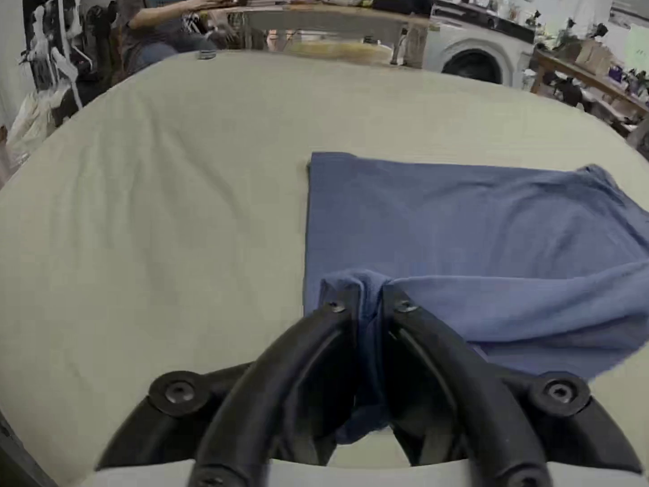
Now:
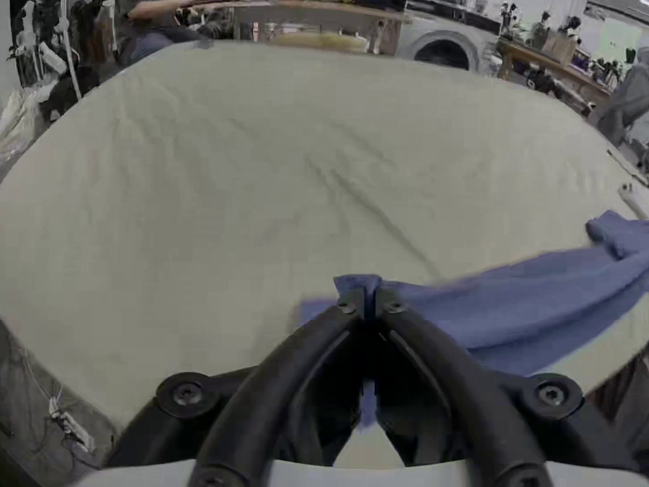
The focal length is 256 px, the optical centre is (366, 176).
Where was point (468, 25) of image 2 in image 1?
[500, 33]
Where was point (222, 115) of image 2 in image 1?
[193, 161]
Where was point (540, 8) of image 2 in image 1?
[565, 15]
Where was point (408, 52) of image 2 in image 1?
[436, 63]
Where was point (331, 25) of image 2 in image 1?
[352, 33]
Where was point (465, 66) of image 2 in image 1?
[497, 79]
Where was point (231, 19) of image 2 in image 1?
[241, 26]
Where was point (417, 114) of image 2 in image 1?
[457, 155]
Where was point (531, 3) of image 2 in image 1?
[554, 10]
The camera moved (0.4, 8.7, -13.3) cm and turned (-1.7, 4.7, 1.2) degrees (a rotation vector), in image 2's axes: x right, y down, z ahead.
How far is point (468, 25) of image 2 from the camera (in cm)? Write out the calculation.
Match in image 1: (500, 33)
Lens distortion: too large to triangulate
Depth: about 116.5 cm
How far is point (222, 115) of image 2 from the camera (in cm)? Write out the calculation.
Match in image 1: (193, 161)
Lens distortion: too large to triangulate
Depth: about 40.6 cm
